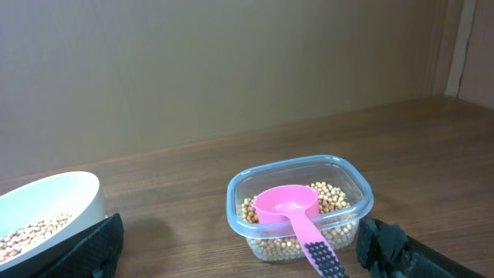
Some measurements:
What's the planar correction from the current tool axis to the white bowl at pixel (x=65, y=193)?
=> left: 0.267 m; down: 0.156 m
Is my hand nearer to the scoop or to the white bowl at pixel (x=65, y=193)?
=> scoop
